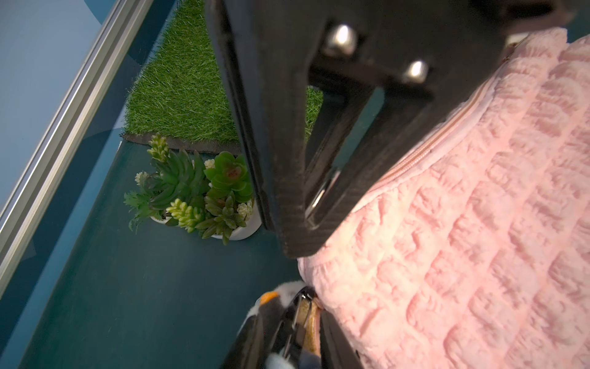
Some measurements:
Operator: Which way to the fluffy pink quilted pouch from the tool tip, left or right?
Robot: Right
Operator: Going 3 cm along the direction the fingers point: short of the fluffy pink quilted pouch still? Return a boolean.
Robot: False
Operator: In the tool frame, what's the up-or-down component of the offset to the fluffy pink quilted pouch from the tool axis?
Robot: Up: 0.4 cm
